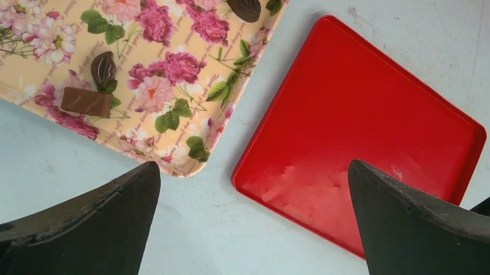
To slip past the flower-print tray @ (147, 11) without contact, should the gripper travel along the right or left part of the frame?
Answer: Right.
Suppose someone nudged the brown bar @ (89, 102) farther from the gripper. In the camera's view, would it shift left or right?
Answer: Left.
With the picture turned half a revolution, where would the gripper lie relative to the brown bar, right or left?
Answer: Left.
